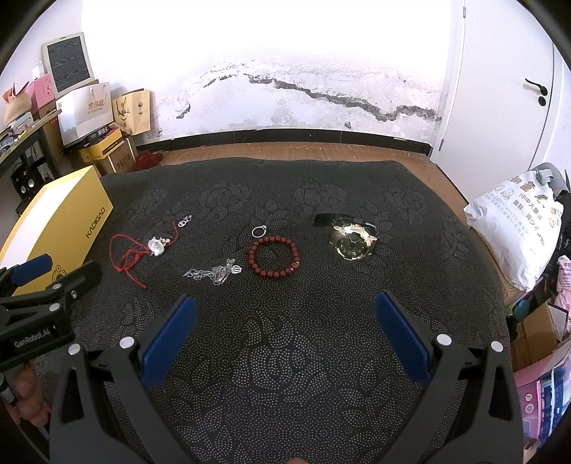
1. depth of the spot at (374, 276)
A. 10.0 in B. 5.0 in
A
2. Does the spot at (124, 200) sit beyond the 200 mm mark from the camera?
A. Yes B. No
A
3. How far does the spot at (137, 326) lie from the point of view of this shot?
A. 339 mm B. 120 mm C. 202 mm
C
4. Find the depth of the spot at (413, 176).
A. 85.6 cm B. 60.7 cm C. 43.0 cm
C
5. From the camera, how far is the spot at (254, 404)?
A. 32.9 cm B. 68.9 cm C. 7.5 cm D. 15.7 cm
D
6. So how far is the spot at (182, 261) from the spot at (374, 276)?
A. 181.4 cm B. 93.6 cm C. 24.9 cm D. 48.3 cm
C
